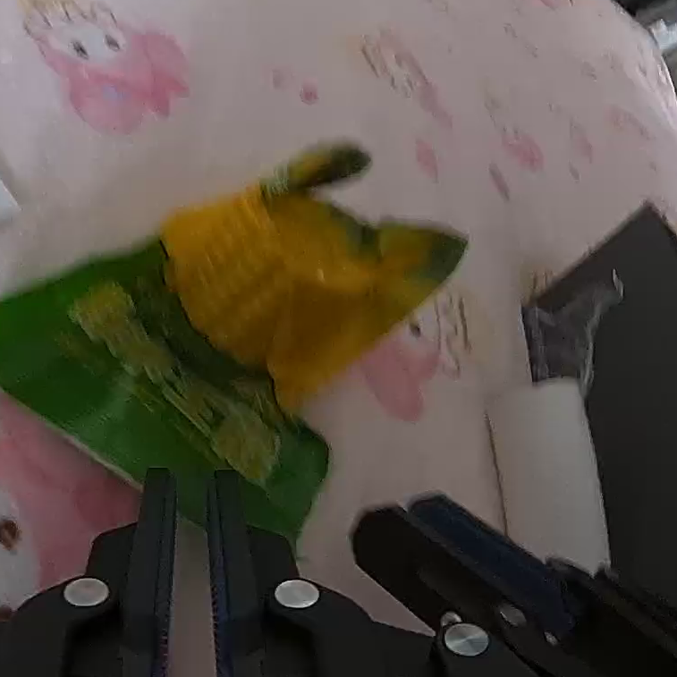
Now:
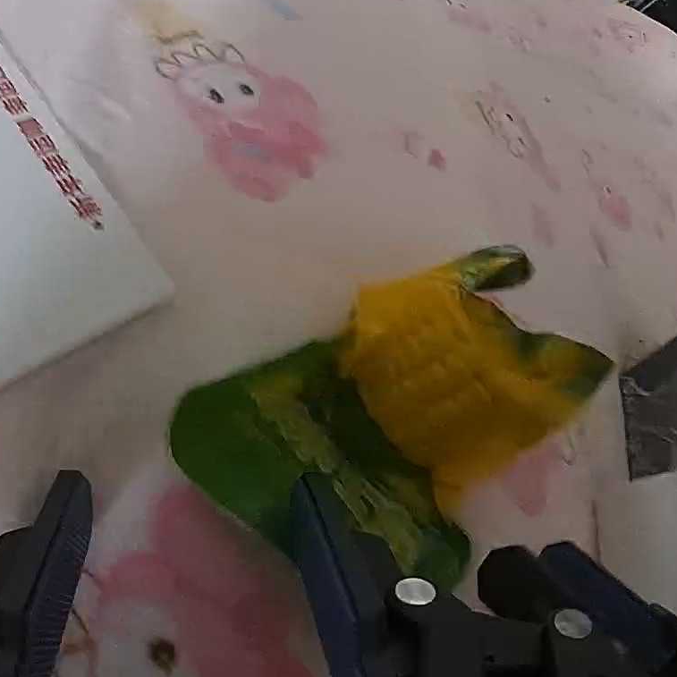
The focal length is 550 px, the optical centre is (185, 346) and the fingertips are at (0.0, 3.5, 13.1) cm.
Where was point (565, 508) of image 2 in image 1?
[451, 417]
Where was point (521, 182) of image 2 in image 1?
[406, 117]
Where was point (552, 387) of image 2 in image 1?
[394, 276]
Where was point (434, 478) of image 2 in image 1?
[273, 379]
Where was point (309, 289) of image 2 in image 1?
[155, 207]
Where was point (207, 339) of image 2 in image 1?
[47, 248]
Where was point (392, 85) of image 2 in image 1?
[268, 34]
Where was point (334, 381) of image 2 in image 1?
[164, 295]
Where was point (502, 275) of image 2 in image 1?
[329, 169]
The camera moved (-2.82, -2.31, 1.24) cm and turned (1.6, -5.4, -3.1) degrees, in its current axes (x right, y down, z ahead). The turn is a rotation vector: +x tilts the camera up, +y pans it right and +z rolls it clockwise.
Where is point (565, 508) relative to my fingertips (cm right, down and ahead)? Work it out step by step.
Same point in image 1: (451, 417)
Lens distortion: too large to triangulate
Depth by eye ≈ 16.5 cm
Right of the camera ≈ 14.4 cm
Down from the camera ≈ 6.2 cm
From the fingertips = (right, down, depth) - fingertips = (14.4, 6.2, 16.5) - (0.0, 3.5, 13.1) = (14.4, 2.7, 3.4) cm
Between the fingers? no
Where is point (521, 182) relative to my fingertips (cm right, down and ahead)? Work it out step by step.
Same point in image 1: (406, 117)
Lens distortion: too large to triangulate
Depth by eye ≈ 25.3 cm
Right of the camera ≈ 18.6 cm
Down from the camera ≈ -9.0 cm
From the fingertips = (right, down, depth) - fingertips = (18.6, -9.0, 25.3) - (0.0, 3.5, 13.1) = (18.6, -12.5, 12.2) cm
Between the fingers? no
